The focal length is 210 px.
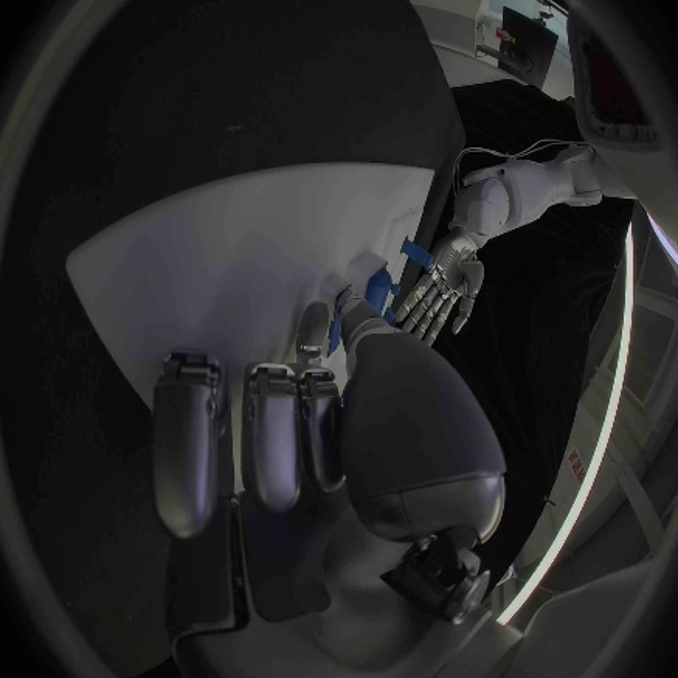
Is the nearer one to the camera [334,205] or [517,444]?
[334,205]

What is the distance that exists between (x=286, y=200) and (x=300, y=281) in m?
0.046

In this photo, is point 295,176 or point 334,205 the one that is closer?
point 295,176

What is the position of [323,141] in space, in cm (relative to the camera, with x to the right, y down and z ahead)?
(-0.8, -8.0, 8.8)

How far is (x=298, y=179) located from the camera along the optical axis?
88 mm

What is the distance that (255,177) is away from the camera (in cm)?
6.9

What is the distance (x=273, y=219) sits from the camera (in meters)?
0.088

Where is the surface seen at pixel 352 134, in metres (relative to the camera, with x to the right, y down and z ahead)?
(0.008, -0.098, 0.103)

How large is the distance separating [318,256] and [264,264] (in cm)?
4.6

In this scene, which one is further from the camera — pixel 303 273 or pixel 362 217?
pixel 362 217

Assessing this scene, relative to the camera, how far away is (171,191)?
4.5 cm

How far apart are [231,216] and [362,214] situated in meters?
0.116

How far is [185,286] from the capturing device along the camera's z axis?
0.064 m

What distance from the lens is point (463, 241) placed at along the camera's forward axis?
35.8 centimetres

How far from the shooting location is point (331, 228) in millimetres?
132

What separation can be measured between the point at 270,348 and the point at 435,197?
1.533ft

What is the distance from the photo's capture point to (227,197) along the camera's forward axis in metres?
0.063

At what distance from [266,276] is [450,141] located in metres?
0.457

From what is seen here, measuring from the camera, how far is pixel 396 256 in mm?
287

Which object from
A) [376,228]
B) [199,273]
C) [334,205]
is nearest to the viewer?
[199,273]

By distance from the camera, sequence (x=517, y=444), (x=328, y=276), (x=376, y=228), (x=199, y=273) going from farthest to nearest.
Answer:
(x=517, y=444) → (x=376, y=228) → (x=328, y=276) → (x=199, y=273)

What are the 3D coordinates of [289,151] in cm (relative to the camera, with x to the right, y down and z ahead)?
(-2.2, -6.5, 7.6)

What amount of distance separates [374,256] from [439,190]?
0.394 m
